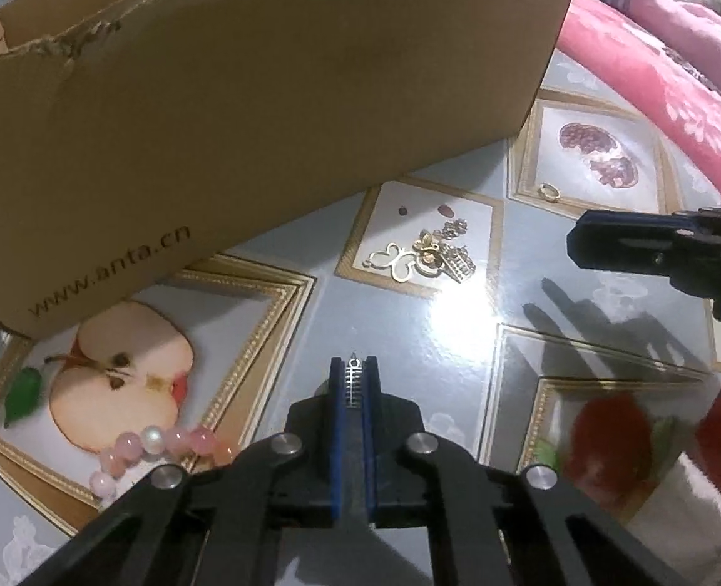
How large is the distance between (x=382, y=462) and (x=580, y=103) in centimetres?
28.9

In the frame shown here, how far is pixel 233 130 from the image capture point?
11.0cm

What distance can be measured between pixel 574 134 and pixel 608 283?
12.1 centimetres

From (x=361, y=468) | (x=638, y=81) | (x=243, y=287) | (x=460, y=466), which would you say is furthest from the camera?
(x=638, y=81)

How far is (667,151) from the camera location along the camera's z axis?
208 millimetres

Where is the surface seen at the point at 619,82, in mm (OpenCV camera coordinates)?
(245, -192, 259)

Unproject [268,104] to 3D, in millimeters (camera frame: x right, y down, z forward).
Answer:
(-29, -60, 110)

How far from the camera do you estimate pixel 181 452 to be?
113 mm

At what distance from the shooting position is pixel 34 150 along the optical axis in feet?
0.233

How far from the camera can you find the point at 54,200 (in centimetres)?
8.8

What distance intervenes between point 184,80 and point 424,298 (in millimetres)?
116

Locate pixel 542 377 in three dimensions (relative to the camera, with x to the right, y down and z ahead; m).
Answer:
(0.071, 0.034, 0.137)

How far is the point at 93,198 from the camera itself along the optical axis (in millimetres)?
97

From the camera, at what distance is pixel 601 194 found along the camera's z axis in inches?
7.65

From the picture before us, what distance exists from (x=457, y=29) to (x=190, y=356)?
163mm

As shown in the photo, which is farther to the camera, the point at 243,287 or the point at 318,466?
the point at 243,287

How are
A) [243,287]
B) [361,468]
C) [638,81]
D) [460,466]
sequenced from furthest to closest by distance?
[638,81] > [243,287] > [361,468] > [460,466]

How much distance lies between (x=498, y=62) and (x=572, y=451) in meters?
0.172

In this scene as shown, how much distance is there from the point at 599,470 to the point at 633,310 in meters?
0.082

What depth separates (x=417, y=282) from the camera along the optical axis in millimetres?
156

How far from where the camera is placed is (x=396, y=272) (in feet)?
0.516

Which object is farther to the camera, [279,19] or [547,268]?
[547,268]

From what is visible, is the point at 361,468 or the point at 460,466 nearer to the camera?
the point at 460,466
